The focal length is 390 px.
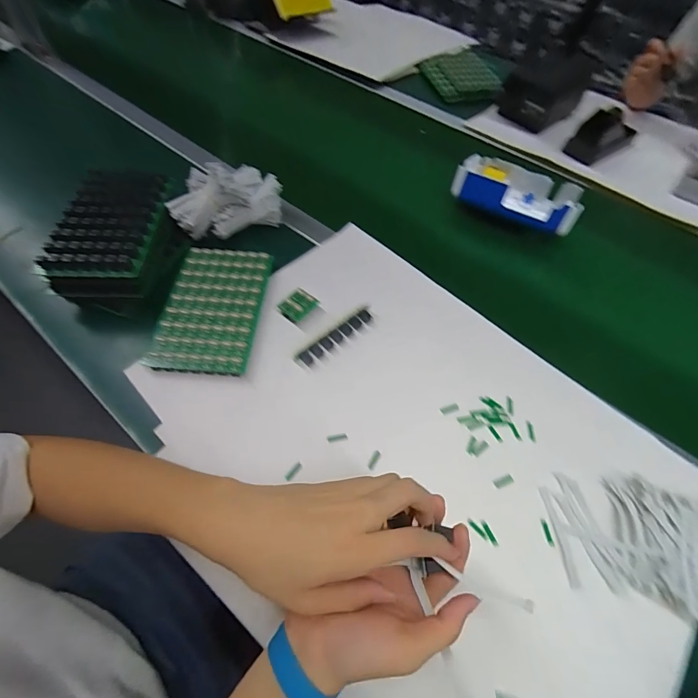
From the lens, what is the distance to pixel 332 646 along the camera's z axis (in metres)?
0.26

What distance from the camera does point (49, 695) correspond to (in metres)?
0.28

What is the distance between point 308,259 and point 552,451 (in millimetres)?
395

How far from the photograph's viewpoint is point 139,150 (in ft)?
2.53

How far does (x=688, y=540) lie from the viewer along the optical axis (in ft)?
1.16

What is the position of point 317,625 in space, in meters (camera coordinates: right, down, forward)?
(-0.022, 0.190, 0.266)

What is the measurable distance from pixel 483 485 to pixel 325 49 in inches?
46.70

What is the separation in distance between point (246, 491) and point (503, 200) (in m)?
0.57

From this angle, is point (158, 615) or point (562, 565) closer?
point (562, 565)

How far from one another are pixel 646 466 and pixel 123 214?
2.182 ft

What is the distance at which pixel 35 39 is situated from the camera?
853 mm

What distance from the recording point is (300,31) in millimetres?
996

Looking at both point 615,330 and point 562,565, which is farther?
point 615,330

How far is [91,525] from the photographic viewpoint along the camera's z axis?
32.1 centimetres

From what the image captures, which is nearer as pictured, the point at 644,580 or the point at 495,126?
the point at 644,580

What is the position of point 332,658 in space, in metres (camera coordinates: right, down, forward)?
(-0.011, 0.203, 0.255)

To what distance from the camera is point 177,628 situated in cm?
45.1

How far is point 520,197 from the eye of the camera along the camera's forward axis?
0.64m

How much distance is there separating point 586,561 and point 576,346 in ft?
1.07

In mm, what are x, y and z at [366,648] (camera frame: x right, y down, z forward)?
(12, 198, 256)

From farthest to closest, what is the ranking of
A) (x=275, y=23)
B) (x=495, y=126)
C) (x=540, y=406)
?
(x=275, y=23) > (x=495, y=126) > (x=540, y=406)

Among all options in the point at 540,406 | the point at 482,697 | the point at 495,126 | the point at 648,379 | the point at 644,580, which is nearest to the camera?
the point at 482,697

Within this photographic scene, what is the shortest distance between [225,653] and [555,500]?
0.40 metres
